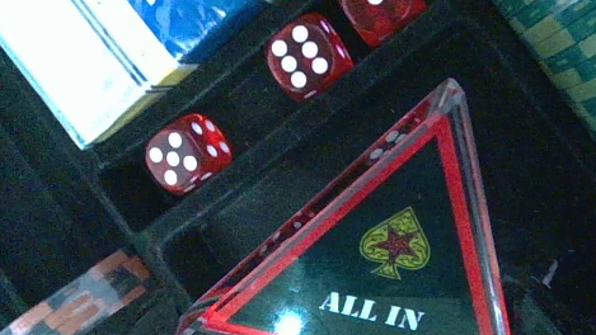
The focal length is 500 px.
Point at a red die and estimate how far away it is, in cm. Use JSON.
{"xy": [188, 150], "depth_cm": 12.3}
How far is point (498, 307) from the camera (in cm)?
8.4
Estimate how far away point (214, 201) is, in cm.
12.8
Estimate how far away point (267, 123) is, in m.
0.133
